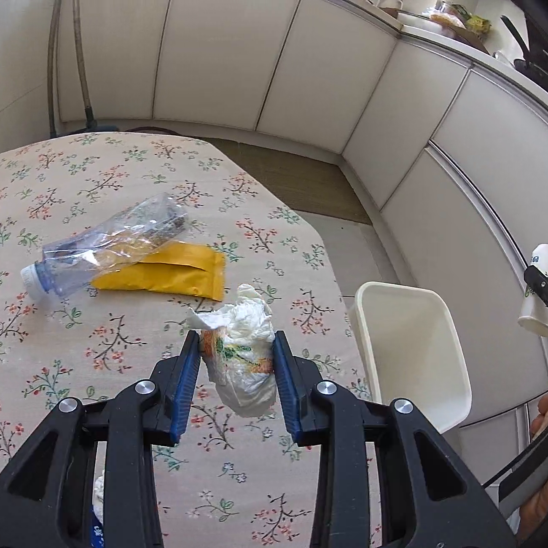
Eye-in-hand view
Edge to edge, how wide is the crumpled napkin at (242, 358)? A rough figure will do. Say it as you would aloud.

Three centimetres

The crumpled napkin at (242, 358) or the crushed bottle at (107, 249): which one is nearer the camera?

The crumpled napkin

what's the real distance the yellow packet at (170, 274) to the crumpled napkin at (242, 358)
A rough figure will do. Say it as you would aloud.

Sixteen centimetres

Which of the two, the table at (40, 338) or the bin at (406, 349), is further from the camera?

The bin

